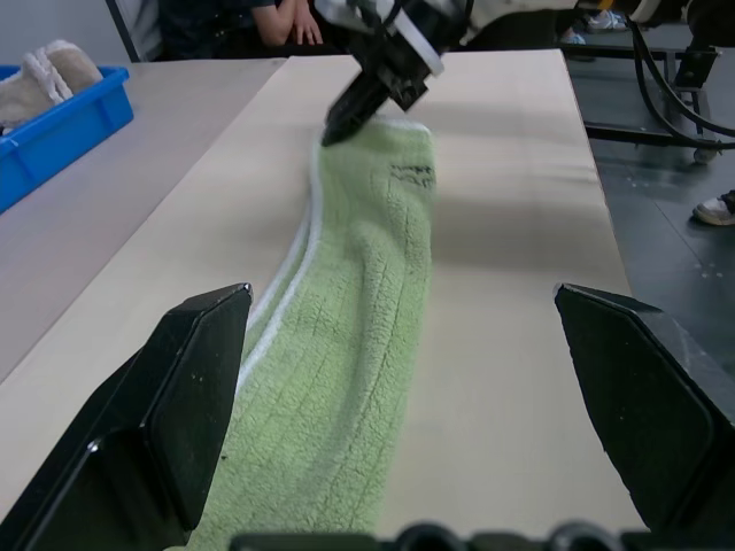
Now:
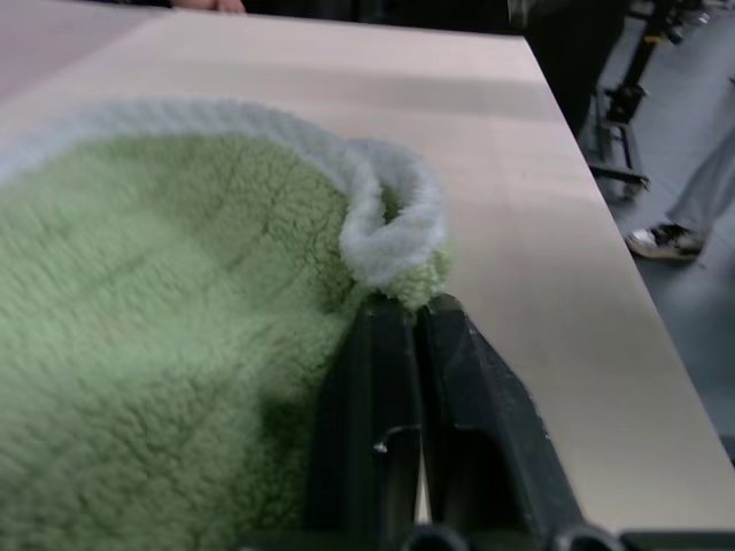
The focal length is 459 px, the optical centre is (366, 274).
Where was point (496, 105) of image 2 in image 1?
[535, 106]
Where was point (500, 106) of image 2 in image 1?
[538, 107]
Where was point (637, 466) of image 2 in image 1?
hidden
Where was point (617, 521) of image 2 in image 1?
hidden
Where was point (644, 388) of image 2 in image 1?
[614, 284]
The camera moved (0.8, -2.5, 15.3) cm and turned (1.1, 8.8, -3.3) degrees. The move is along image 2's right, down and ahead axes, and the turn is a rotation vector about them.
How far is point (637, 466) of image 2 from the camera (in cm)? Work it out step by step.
Same point in image 1: hidden, so can't triangulate
Depth ≈ 15.8 cm
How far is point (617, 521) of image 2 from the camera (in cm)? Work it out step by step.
Same point in image 1: hidden, so can't triangulate
Depth ≈ 14.3 cm
